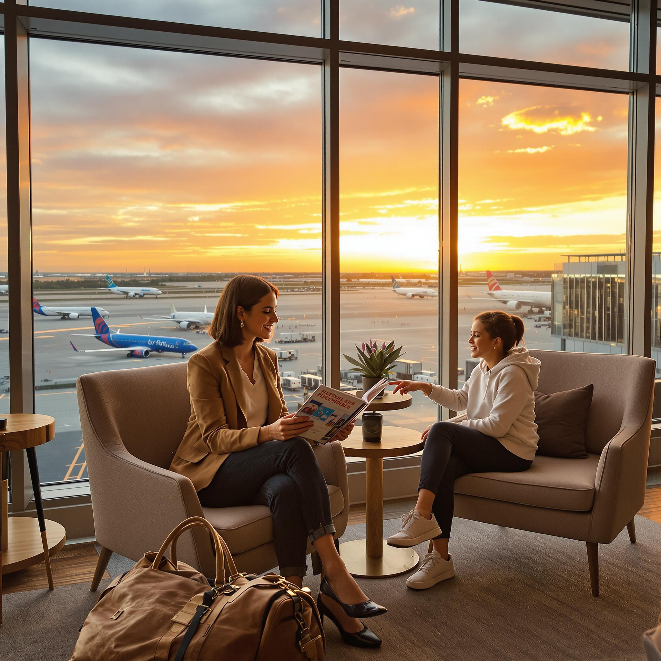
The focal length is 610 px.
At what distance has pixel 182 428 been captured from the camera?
8.46 feet

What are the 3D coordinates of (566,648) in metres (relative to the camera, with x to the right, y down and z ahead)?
(0.79, 1.07, 2.05)

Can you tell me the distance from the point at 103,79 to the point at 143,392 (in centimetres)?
167

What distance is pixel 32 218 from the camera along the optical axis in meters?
3.03

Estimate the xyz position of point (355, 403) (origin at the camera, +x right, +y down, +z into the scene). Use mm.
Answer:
(86, 255, 2143)

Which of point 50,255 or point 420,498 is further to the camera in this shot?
point 50,255

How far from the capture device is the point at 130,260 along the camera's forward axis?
3.19 m

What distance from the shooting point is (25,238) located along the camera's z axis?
2934mm

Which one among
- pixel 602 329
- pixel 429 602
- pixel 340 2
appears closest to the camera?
pixel 429 602

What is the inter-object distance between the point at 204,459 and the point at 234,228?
1460 mm

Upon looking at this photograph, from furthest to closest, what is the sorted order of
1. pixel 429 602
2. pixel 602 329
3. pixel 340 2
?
pixel 602 329
pixel 340 2
pixel 429 602

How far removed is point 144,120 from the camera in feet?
10.4

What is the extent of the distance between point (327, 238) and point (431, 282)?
0.73 meters

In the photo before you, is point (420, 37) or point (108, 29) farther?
point (420, 37)

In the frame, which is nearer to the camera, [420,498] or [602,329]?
[420,498]

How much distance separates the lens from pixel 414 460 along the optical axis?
142 inches

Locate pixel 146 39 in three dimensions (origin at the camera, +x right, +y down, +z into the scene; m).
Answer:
(-0.93, -1.47, 3.09)

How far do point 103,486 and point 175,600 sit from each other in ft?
3.14

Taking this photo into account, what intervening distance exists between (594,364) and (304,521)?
1.70 meters

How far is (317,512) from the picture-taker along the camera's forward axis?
2135 mm

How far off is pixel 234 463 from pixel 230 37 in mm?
2168

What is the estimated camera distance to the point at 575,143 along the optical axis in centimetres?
403

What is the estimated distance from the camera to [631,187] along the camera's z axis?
4.16 m
